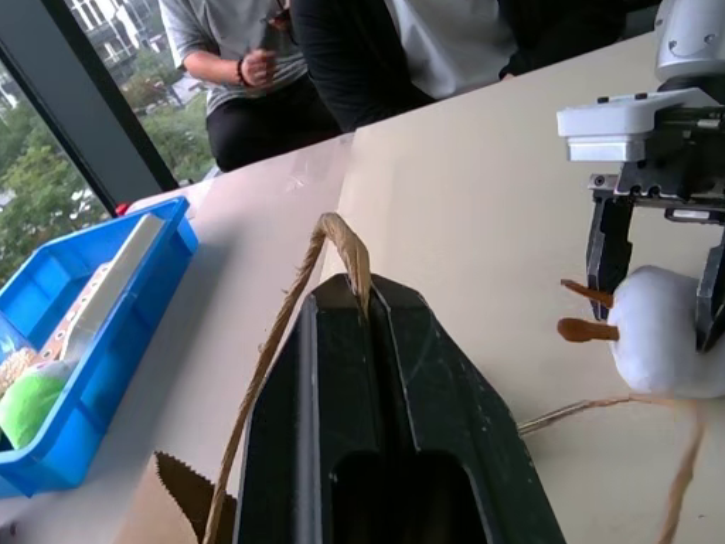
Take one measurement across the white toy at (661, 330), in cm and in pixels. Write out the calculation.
True size ~ 5.9 cm
Opposite edges: (653, 393), (670, 270)
Apparent size = sqrt((670 - 653)**2 + (393 - 270)**2) = 124 px
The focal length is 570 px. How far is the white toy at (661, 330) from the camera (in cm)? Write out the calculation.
Distance = focal length * true size / apparent size = 570 * 5.9 / 124 = 27.1 cm
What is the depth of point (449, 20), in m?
0.87
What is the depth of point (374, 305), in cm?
8.3
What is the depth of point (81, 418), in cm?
43.4
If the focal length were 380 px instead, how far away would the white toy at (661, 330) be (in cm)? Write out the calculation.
Distance = focal length * true size / apparent size = 380 * 5.9 / 124 = 18.1 cm
